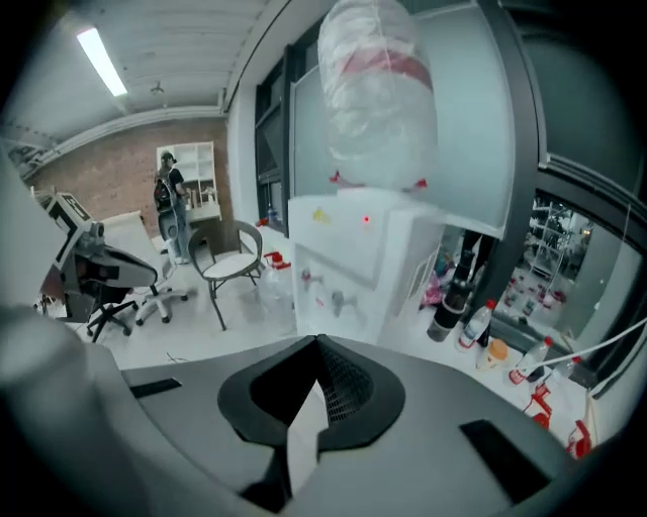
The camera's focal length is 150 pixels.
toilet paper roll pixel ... Toilet paper roll not visible.
straight-line distance the dispenser at [349, 259] to point [234, 176] ... 263.3 cm.
